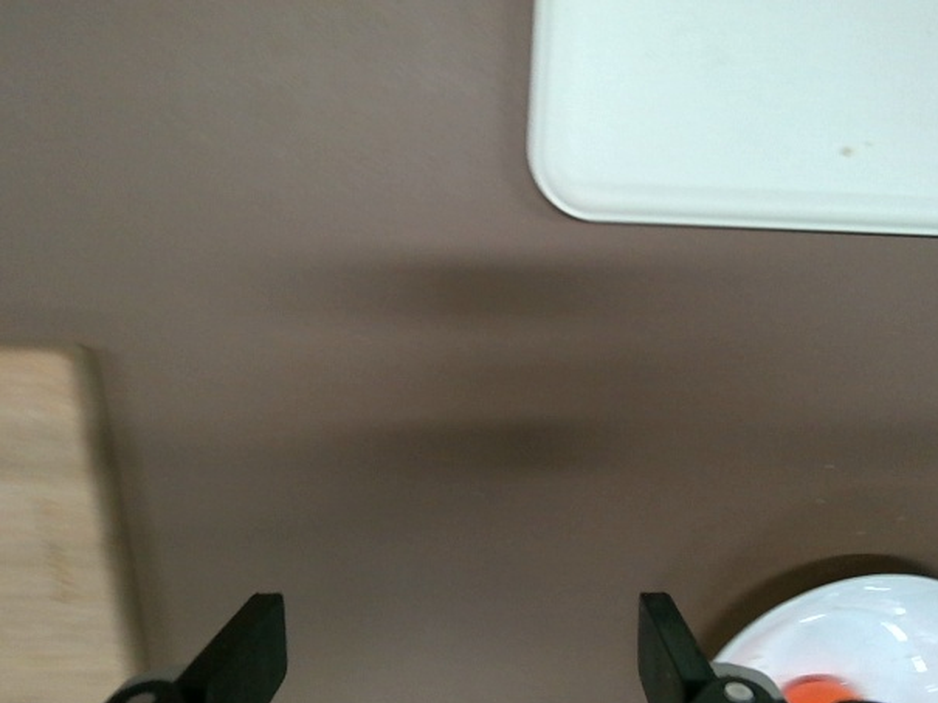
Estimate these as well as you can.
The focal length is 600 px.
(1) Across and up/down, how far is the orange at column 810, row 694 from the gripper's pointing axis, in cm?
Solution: Right: 22.2 centimeters, down: 17.5 centimeters.
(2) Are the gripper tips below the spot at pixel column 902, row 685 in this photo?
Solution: No.
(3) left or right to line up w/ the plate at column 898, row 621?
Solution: Right.
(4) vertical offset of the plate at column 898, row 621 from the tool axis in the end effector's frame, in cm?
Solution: Down: 12.1 centimeters.
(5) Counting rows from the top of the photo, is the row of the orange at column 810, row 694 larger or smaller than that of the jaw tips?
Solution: Larger.
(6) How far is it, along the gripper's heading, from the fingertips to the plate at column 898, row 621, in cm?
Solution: About 22.7 centimeters.
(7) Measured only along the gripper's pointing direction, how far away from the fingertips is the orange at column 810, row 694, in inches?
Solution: About 9.1 inches.
